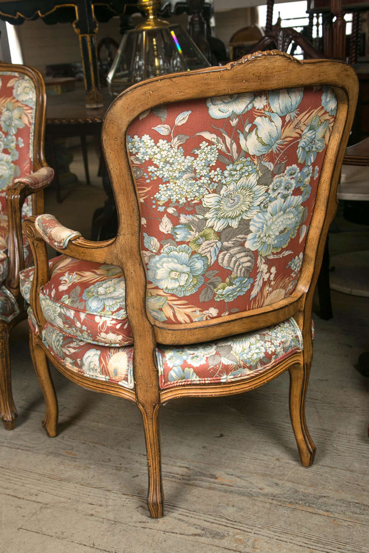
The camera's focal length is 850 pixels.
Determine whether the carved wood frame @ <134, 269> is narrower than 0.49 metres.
No
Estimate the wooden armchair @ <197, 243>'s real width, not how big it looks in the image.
Approx. 60.7 centimetres
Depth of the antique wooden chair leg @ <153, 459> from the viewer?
Approx. 192.8 centimetres
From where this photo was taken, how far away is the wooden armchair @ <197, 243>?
Approx. 176.1 centimetres
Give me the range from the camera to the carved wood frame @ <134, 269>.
Approx. 176.2 centimetres
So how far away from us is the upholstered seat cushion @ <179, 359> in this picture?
Approx. 186.6 centimetres
